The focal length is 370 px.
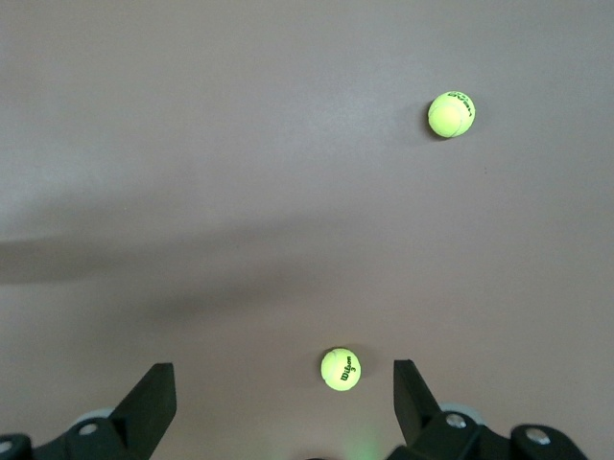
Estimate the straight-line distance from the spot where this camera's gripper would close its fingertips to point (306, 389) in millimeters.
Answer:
571

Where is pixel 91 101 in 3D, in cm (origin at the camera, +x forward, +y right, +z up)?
(59.3, -35.1, 21.1)

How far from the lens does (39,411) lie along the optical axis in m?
0.694

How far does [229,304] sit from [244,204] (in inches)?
7.07

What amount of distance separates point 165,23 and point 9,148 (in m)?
0.331

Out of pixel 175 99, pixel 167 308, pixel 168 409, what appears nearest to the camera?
pixel 168 409

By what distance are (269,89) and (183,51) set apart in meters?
0.146

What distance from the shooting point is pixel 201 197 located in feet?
2.038

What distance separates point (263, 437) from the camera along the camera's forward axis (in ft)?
2.309

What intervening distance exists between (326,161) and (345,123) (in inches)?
2.68

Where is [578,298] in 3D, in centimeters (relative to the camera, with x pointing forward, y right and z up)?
(64.9, 47.5, -11.9)

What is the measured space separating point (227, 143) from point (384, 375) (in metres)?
0.495

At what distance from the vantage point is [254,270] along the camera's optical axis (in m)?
0.644

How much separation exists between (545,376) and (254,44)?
0.771 meters

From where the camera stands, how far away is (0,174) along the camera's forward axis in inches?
24.19

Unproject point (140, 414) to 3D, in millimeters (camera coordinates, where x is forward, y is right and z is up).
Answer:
(122, -56, -61)

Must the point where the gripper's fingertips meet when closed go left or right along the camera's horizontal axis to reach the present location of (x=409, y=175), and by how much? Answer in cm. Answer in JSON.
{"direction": "right", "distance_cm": 17.6}

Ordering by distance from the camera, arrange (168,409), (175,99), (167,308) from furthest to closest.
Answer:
(167,308)
(175,99)
(168,409)

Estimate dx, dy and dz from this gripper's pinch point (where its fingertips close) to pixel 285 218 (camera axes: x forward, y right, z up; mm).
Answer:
(463, -29, 82)

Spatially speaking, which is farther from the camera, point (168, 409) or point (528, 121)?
point (528, 121)

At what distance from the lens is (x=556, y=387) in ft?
2.236

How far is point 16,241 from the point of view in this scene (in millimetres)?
635

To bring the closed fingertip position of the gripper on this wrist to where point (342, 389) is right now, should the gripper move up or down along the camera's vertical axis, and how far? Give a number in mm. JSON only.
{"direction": "down", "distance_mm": 207}

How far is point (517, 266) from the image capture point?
64.0cm

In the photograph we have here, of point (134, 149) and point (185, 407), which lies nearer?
point (134, 149)

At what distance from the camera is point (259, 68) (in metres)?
0.583
